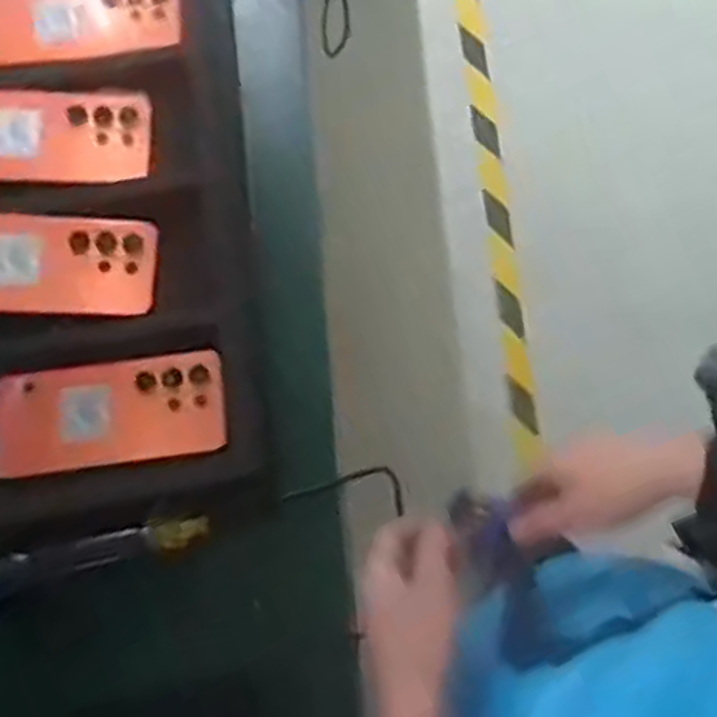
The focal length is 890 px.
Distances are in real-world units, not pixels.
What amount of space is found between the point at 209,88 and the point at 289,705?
0.502 metres

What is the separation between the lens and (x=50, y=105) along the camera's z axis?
0.746 m

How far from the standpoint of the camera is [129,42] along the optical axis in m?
0.770

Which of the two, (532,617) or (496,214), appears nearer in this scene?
(532,617)

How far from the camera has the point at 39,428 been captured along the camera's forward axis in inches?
27.25

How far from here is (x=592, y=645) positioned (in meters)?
0.527

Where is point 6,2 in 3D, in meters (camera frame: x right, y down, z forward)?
(-0.294, -0.302, 0.776)

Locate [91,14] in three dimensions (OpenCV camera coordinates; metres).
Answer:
(-0.224, -0.293, 0.772)

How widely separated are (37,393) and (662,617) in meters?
0.467

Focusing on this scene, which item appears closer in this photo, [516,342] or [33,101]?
[33,101]

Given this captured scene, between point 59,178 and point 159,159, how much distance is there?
7.7 centimetres

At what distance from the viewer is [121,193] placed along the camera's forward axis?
2.419 feet

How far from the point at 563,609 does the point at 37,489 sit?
389mm

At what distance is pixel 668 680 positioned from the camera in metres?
0.389

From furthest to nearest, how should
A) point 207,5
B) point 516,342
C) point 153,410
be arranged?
1. point 516,342
2. point 207,5
3. point 153,410

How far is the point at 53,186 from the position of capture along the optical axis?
73.4cm

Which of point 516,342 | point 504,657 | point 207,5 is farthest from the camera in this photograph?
point 516,342

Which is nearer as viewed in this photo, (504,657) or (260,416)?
(504,657)

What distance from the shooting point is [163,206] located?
2.403 ft

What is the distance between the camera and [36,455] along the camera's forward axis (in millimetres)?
689

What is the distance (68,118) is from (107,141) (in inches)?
1.41

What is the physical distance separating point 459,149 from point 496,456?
0.522m

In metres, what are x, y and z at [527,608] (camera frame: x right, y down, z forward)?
(0.128, 0.185, 0.669)
